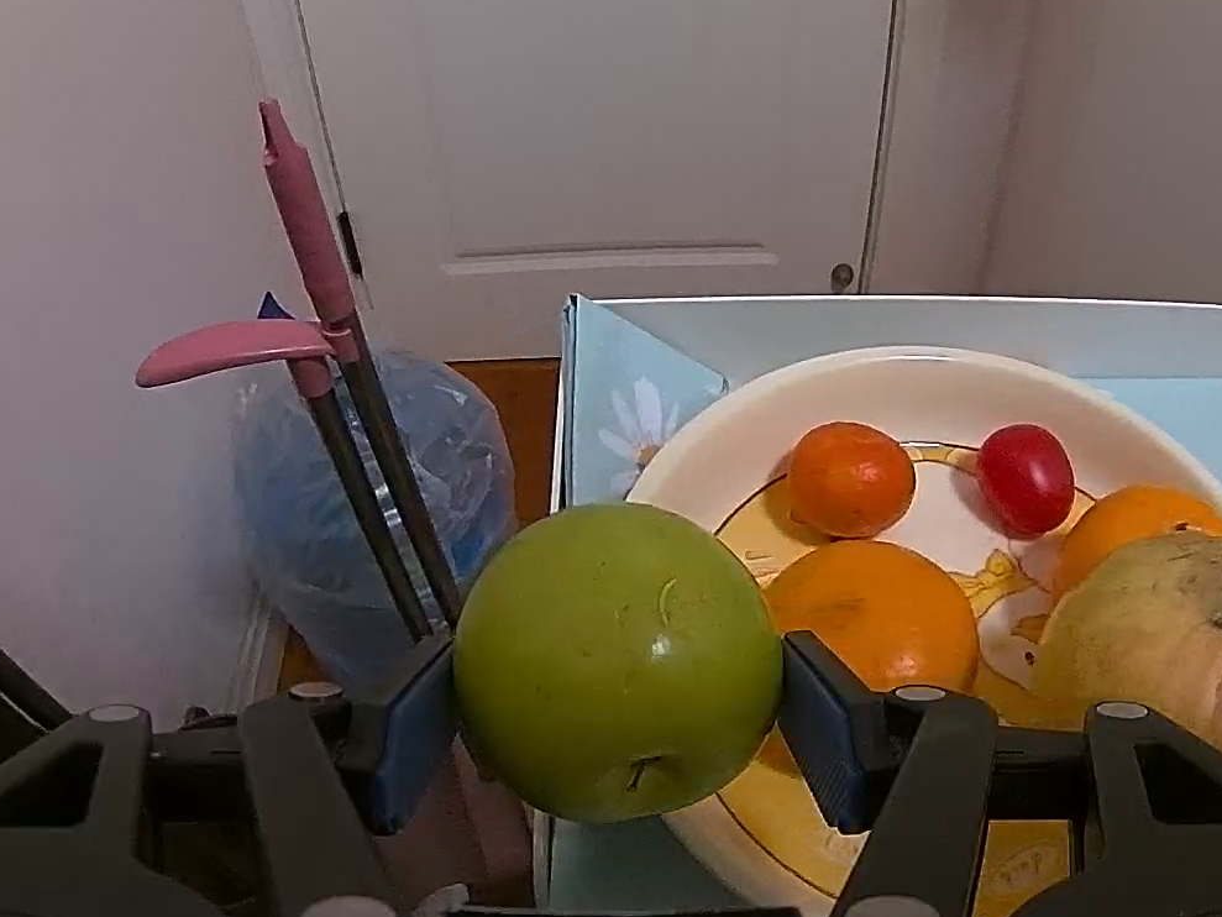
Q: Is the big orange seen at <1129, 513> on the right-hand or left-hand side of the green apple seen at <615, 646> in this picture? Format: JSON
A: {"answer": "right"}
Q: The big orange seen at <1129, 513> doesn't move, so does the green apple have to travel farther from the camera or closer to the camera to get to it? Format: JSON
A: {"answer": "farther"}
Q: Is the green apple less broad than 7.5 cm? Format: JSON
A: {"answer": true}
